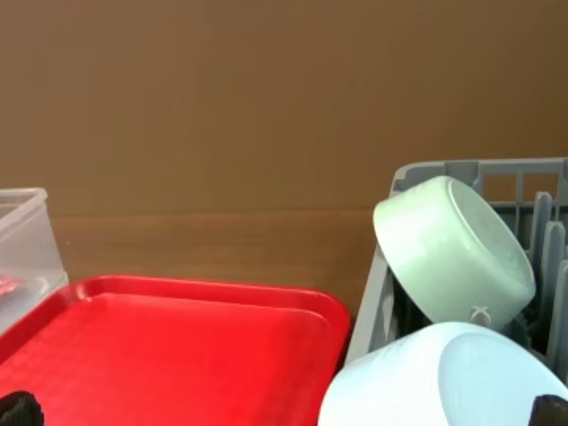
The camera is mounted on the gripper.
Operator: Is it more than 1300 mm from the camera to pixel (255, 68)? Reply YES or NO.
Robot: NO
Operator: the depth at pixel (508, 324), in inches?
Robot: 13.0
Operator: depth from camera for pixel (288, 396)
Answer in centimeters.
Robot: 35.2
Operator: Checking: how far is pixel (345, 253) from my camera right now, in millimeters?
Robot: 532
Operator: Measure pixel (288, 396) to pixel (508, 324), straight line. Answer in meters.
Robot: 0.156
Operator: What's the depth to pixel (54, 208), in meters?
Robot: 0.739
